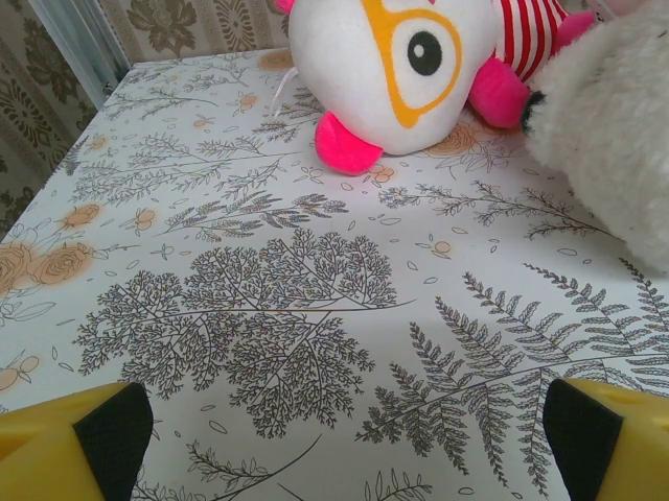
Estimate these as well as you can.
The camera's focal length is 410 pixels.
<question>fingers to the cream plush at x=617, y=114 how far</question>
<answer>The distance separating the cream plush at x=617, y=114 from the fingertips is 5.0 in.</answer>
